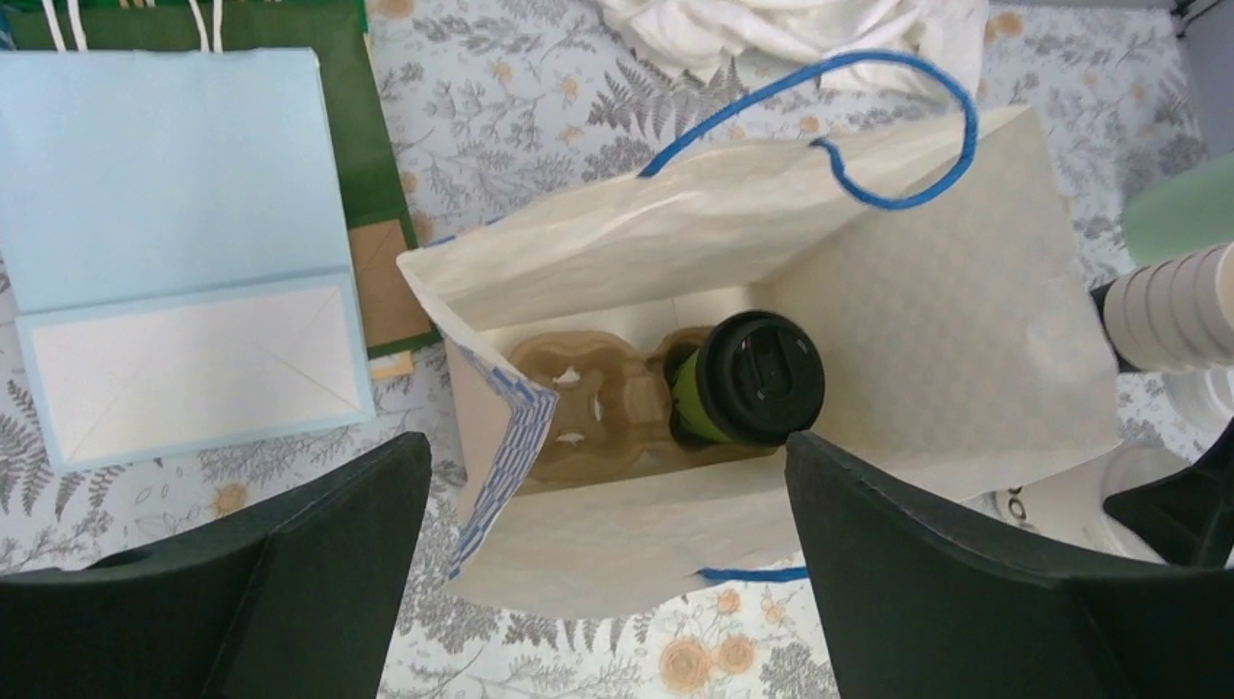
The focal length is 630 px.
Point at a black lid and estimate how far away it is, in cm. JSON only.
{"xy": [760, 364], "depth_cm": 39.4}
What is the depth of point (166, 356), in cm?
42.7
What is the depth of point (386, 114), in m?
0.508
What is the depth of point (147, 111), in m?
0.409
